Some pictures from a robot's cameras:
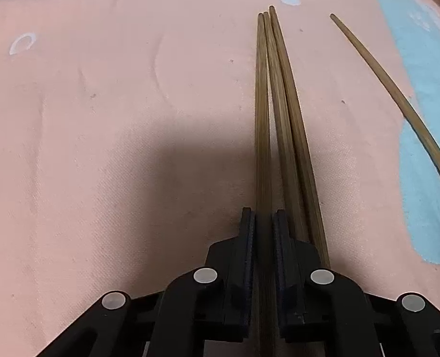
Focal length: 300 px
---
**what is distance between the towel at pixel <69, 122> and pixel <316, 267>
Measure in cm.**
13.9 cm

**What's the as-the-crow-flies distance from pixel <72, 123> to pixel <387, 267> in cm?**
17.7 cm

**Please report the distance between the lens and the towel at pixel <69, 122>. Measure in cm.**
14.5 cm

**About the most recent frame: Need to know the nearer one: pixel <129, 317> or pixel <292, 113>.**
Pixel <129, 317>

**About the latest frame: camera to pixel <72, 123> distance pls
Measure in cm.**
14.5 cm

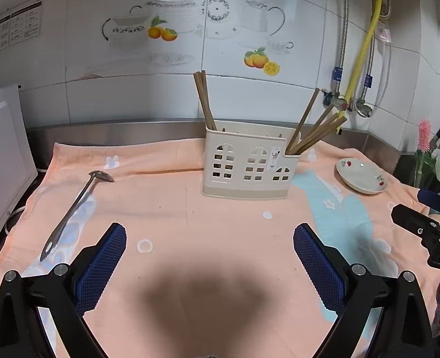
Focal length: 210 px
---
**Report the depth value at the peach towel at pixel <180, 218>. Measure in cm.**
36.8 cm

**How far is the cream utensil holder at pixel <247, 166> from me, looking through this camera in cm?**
39.5 cm

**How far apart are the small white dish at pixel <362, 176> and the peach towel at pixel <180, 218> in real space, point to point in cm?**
56.4 cm

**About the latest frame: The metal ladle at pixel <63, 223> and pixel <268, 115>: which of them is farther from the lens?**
Pixel <268, 115>

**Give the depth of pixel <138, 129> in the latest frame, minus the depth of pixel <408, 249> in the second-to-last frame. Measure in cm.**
32.0 cm

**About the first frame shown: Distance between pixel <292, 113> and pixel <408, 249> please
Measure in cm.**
9.8 cm

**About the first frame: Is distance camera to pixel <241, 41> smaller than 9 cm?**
No

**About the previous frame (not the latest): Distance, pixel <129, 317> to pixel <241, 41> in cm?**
18.1 cm

